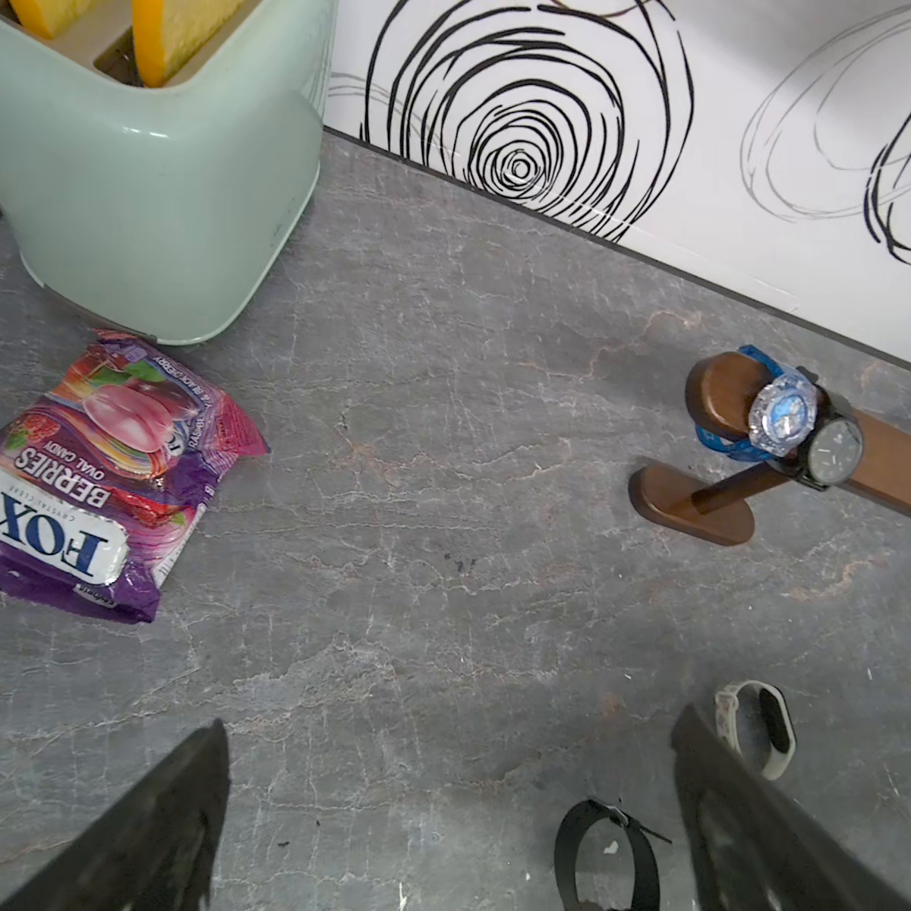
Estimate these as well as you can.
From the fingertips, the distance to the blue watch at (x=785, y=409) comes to 29.6 cm.
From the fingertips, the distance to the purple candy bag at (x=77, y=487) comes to 26.0 cm.
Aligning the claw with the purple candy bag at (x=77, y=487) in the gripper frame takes 19.3 cm to the left and 4.4 cm down.
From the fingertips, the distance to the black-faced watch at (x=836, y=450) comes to 33.6 cm.
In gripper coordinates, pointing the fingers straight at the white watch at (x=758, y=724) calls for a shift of 25.4 cm to the right and 28.0 cm down.
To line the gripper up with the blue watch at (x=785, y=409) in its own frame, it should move 19.9 cm to the right and 2.2 cm down.
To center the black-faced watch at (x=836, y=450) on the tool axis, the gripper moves 24.4 cm to the right and 5.1 cm down.
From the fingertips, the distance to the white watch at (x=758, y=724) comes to 43.6 cm.
